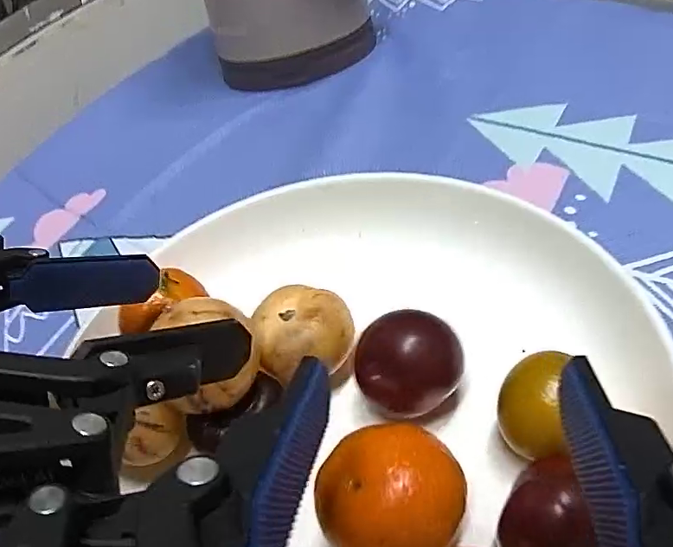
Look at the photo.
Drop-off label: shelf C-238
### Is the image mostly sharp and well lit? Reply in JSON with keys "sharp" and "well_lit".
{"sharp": true, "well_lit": true}

### i need the depth for point (487, 447)
Give it in inches. A rough figure will do. Leave out the unit.
7

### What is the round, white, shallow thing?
A plate

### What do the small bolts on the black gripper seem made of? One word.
Metal

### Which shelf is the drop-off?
The drop-off is shelf C-238.

